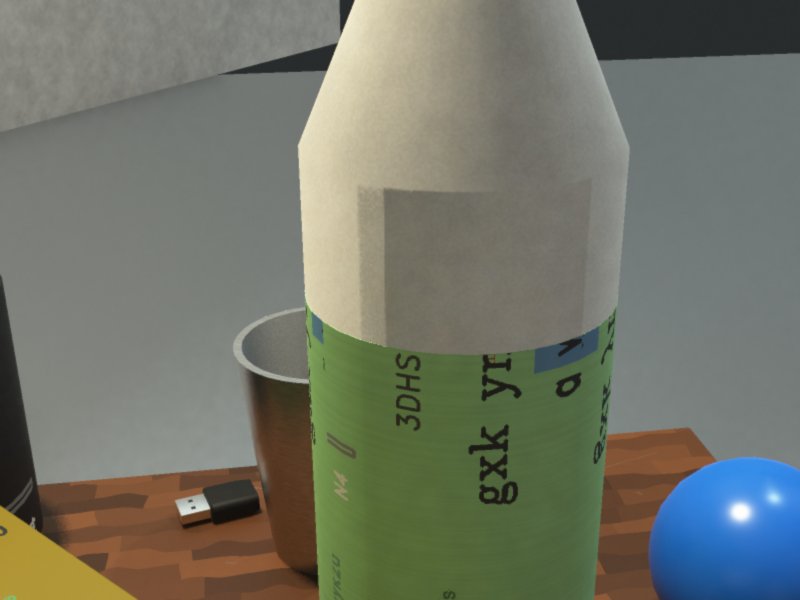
[request] I'm trying to tell which is farther from the camera, the plug at pixel (219, 502) or the spot at (252, 210).
[reply] Looking at the plug at pixel (219, 502) and the spot at (252, 210), the one further back is the spot at (252, 210).
[request] I'm trying to tell which is farther from the camera, the spot at (601, 420) or the spot at (358, 177).
[reply] Looking at the spot at (601, 420) and the spot at (358, 177), the one further back is the spot at (601, 420).
[request] I'm trying to tell which is farther from the camera, the spot at (11, 375) or the spot at (314, 260).
[reply] Looking at the spot at (11, 375) and the spot at (314, 260), the one further back is the spot at (11, 375).
[request] I'm trying to tell which is farther from the camera, the spot at (85, 42) or the spot at (296, 471).
[reply] Looking at the spot at (85, 42) and the spot at (296, 471), the one further back is the spot at (85, 42).
